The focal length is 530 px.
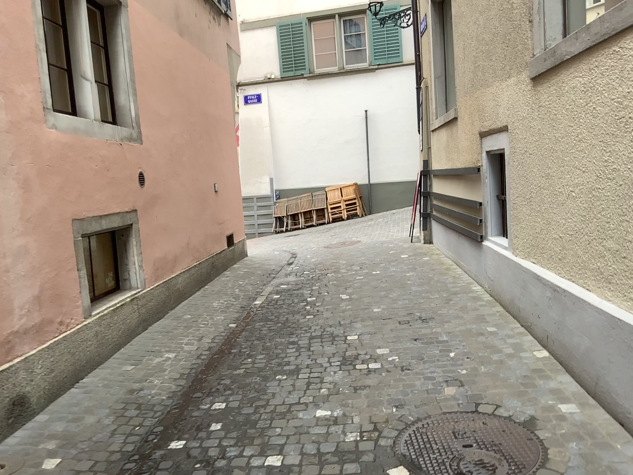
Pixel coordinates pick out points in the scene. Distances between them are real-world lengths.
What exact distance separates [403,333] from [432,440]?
1772mm

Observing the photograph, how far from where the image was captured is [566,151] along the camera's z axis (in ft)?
10.9

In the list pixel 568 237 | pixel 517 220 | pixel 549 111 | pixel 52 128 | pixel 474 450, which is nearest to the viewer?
pixel 474 450

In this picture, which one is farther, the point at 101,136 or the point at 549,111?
the point at 101,136

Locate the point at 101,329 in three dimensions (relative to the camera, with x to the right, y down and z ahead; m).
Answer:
(-1.72, 0.75, 4.32)

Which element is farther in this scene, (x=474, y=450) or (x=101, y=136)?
(x=101, y=136)

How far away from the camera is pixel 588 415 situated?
283cm

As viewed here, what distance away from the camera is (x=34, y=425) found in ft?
10.7

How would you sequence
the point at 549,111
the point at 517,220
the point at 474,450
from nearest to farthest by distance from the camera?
the point at 474,450
the point at 549,111
the point at 517,220

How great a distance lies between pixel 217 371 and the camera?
4.10 meters

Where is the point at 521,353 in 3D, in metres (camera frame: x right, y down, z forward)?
(1.50, 0.83, 3.75)

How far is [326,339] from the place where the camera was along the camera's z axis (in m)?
4.61

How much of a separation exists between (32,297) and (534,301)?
355 centimetres

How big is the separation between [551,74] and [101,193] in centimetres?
354

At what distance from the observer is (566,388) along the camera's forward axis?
10.3ft

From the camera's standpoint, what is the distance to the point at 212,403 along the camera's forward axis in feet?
11.5

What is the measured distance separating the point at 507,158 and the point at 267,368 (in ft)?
8.86

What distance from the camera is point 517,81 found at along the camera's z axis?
4.11 meters

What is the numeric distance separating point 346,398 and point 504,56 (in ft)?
9.99

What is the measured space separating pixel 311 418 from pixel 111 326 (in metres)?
2.19

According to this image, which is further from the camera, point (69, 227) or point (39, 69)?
point (69, 227)

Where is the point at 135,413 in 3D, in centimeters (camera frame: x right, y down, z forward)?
(-115, 115, 345)

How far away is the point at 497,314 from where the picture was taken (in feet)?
15.5
